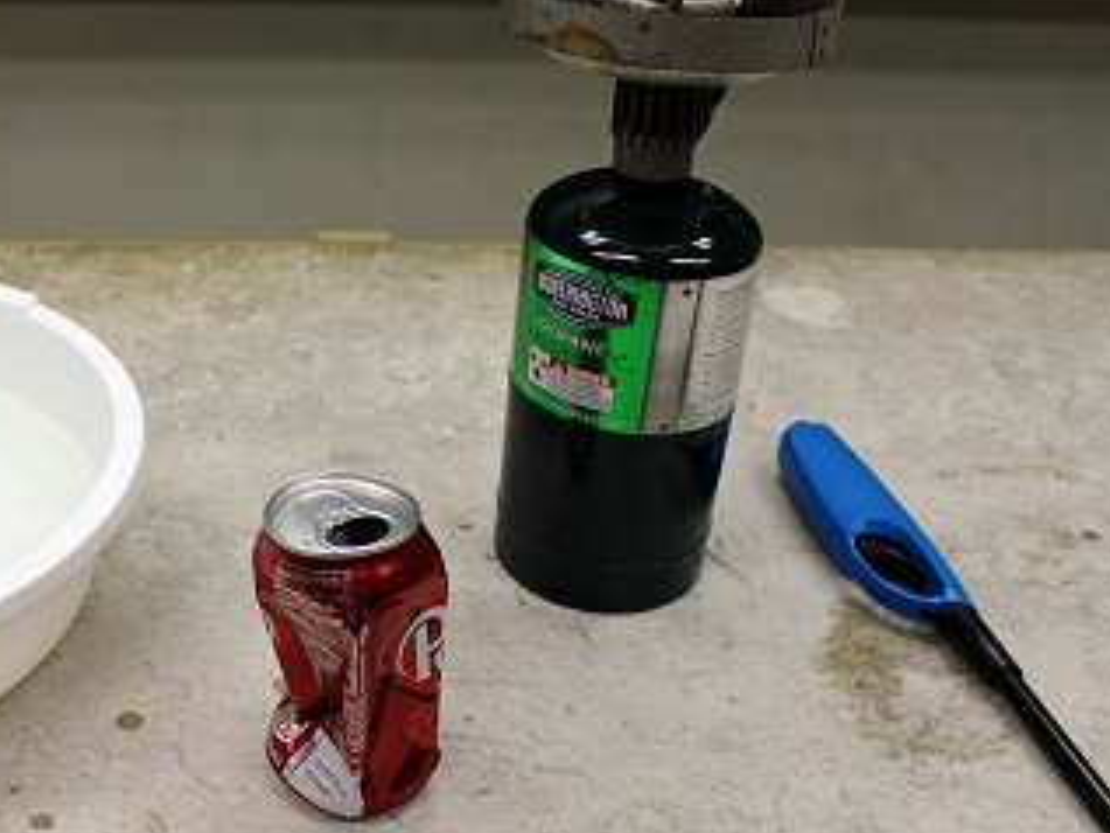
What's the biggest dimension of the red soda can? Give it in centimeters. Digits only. 12.4
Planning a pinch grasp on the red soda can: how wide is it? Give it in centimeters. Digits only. 6.1
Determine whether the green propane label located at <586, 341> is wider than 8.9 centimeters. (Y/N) N
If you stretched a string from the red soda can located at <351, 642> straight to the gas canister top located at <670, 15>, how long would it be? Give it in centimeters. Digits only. 25.9
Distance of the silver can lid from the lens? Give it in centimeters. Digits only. 66.3
